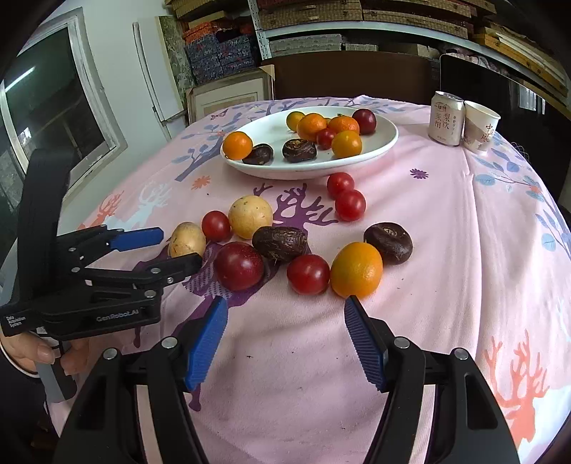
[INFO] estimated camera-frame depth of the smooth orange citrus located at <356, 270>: 13.6 cm
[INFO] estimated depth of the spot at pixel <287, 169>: 20.5 cm
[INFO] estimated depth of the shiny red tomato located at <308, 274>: 14.6 cm
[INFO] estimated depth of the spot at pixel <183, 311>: 16.7 cm
